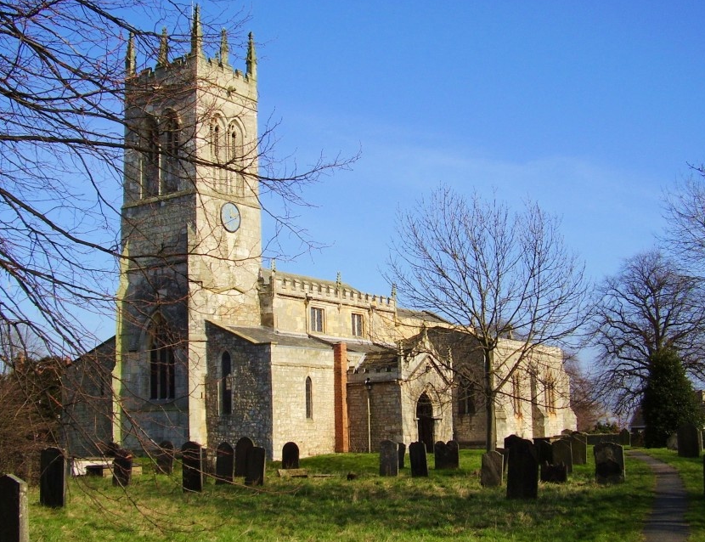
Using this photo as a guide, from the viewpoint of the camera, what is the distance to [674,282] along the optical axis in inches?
1037

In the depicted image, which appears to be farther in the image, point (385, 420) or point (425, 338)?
point (385, 420)

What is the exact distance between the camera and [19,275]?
533 centimetres

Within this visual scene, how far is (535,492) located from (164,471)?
9971mm

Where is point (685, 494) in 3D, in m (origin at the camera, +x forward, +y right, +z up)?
(14.88, 6.48, -4.34)

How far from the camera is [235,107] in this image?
1232 inches

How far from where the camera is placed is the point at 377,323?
40348 mm

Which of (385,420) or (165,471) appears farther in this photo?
(385,420)

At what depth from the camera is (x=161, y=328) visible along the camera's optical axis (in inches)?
292

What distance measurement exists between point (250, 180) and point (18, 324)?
2895 mm

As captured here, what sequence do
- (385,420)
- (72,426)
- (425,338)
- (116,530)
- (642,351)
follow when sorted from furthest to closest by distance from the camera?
1. (642,351)
2. (385,420)
3. (425,338)
4. (116,530)
5. (72,426)

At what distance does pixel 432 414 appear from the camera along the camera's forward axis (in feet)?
104

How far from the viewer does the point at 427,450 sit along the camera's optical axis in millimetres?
31110

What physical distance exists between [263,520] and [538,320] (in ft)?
37.3

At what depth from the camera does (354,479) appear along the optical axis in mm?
19766

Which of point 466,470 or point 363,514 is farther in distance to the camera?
point 466,470

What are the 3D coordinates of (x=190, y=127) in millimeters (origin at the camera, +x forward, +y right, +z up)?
(6131, -1280, 1139)

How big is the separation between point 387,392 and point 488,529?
1903cm

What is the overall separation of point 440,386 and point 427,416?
1.43 meters

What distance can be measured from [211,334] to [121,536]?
20980 millimetres

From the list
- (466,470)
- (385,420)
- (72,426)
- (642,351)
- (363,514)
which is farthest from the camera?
(642,351)

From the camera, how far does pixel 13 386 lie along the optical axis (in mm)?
13248

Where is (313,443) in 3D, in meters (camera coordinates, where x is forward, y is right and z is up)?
(30.47, -1.52, -6.83)
